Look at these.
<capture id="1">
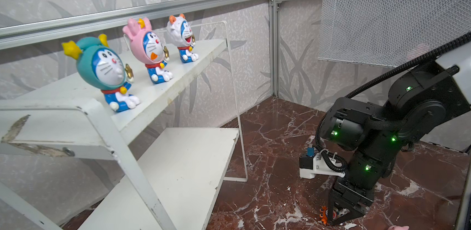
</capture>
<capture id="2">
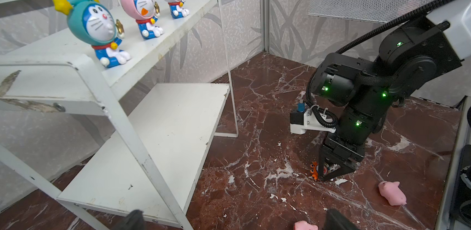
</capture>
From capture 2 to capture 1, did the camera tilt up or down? Up
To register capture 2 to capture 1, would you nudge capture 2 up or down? Down
